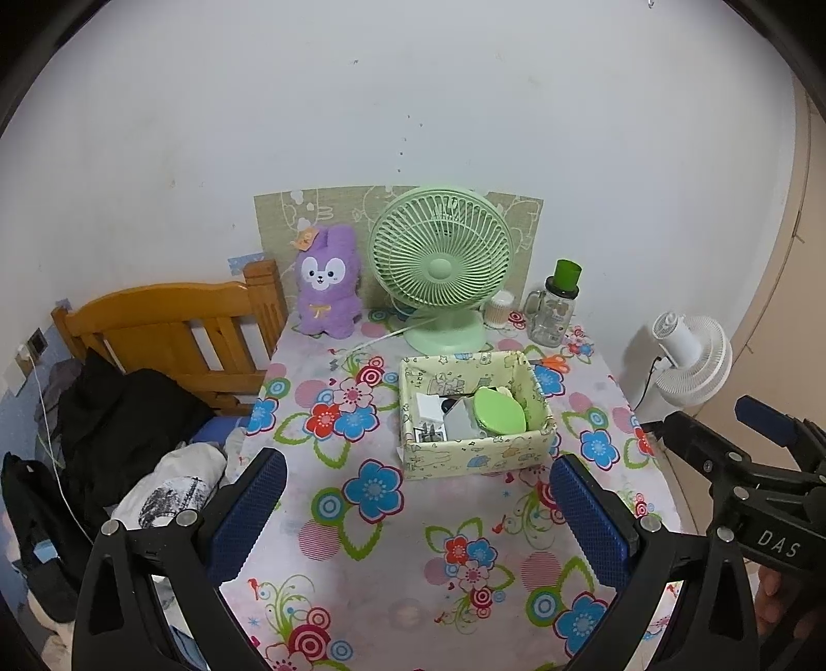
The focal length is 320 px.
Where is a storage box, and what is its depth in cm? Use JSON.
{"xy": [454, 373], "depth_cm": 48.5}
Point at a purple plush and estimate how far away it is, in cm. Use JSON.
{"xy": [328, 269], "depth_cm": 57.0}
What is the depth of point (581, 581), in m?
0.30
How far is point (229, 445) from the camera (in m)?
0.61
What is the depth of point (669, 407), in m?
1.17
